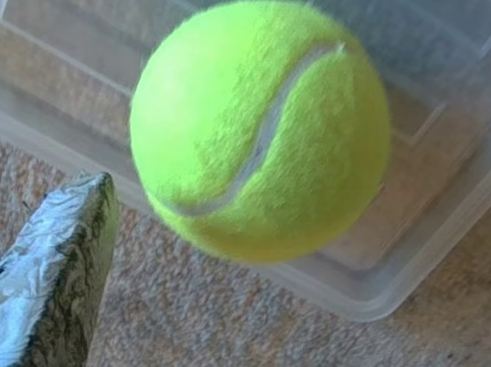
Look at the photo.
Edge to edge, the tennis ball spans 6.0 centimeters.
